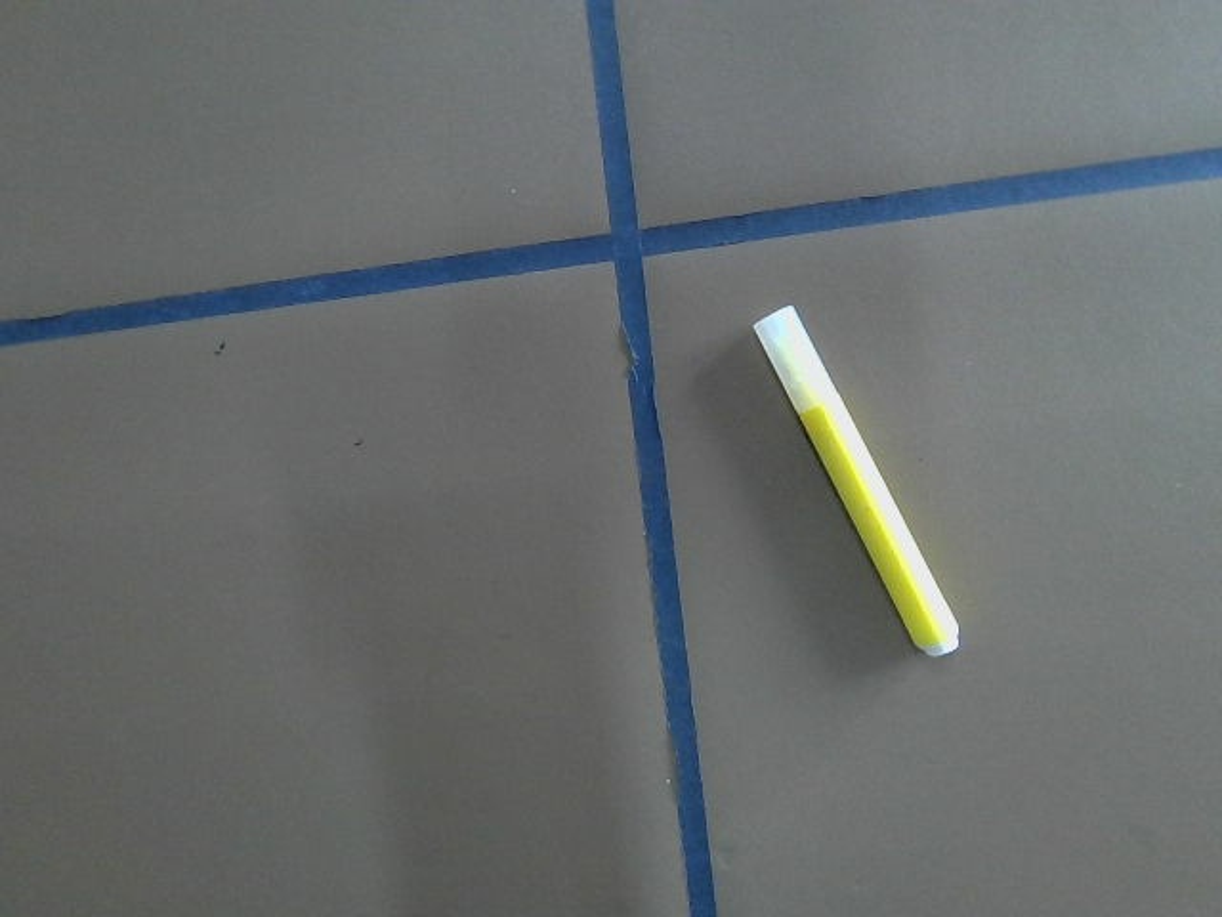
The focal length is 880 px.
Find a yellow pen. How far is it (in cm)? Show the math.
Position in the image: (856, 486)
Endpoints: (772, 313), (945, 653)
Size in the image = √((945 − 772)² + (653 − 313)²) = 381 px
Real size ≈ 13.2 cm
Distance = focal length × real size / size in the image = 880 × 13.2 / 381 = 30.5 cm
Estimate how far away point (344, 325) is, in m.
0.332
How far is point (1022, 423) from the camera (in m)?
0.312
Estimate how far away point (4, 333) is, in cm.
34.5
